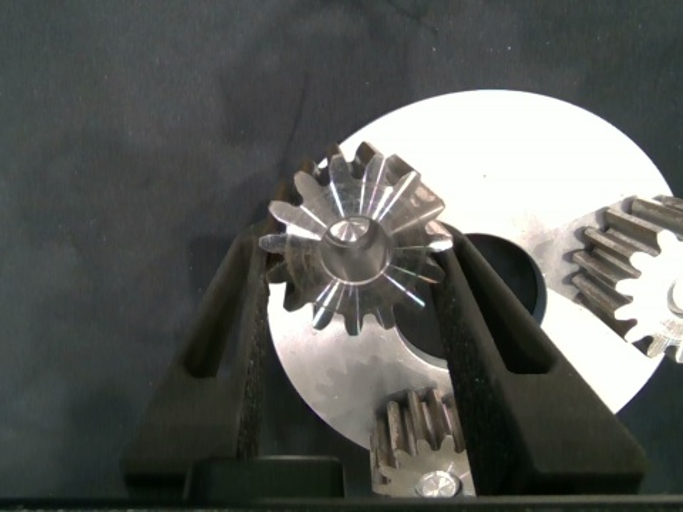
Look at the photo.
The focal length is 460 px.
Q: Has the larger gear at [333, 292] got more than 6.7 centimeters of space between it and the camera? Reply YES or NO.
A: YES.
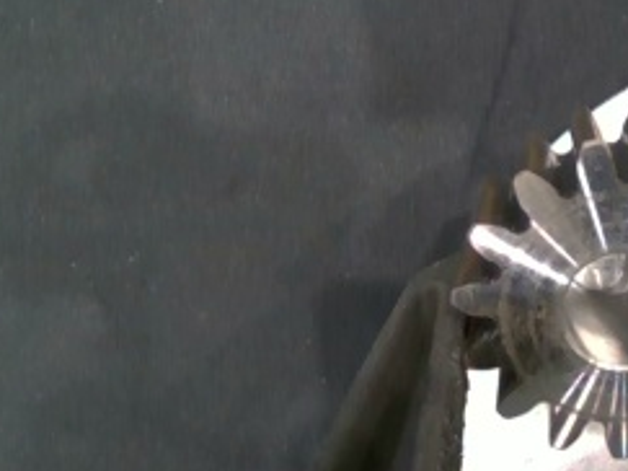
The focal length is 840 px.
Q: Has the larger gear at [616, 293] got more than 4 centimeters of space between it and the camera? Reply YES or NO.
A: YES.
